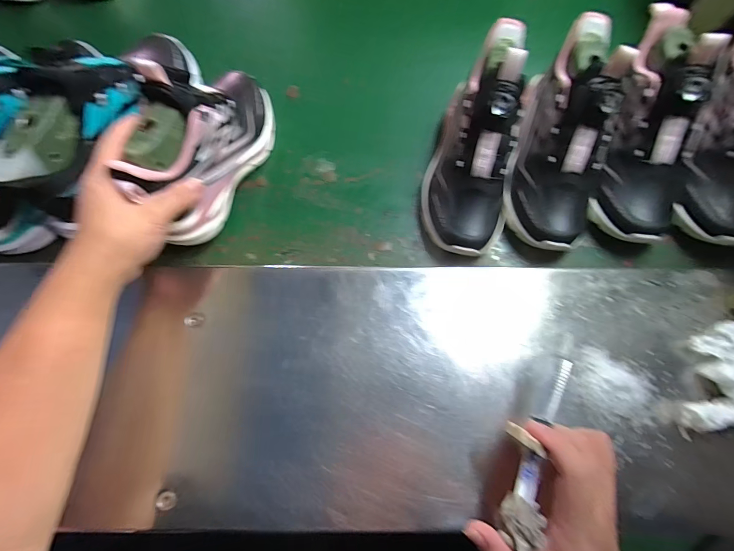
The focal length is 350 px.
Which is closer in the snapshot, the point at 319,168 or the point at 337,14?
the point at 319,168

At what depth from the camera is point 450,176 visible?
0.370m

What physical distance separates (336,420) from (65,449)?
20.6cm

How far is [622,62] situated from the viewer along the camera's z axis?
30.3 cm

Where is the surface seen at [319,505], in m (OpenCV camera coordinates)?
(-0.040, 0.195, 0.294)

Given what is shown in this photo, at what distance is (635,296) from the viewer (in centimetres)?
34.2

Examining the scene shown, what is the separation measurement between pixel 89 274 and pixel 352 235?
245 millimetres

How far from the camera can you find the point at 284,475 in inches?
11.91

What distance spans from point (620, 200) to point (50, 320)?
526mm

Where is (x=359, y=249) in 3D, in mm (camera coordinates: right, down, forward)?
(-8, -30, 401)

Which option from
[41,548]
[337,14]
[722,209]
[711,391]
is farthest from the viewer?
[337,14]

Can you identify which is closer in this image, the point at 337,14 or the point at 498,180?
the point at 498,180

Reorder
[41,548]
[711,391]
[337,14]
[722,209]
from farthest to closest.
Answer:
[337,14], [722,209], [711,391], [41,548]

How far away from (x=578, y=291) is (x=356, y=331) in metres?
0.228

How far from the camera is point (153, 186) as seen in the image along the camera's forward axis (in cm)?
30.6

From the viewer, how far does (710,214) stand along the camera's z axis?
1.159 ft

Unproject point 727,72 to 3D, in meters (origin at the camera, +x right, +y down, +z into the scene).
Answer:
(0.374, -0.210, 0.358)

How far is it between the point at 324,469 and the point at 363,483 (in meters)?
0.036

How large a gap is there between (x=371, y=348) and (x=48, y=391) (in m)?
0.250

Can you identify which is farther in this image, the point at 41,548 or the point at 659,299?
the point at 659,299

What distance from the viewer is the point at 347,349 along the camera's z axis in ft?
1.109

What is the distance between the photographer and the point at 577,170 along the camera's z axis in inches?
13.57

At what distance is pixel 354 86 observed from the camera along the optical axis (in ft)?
1.980
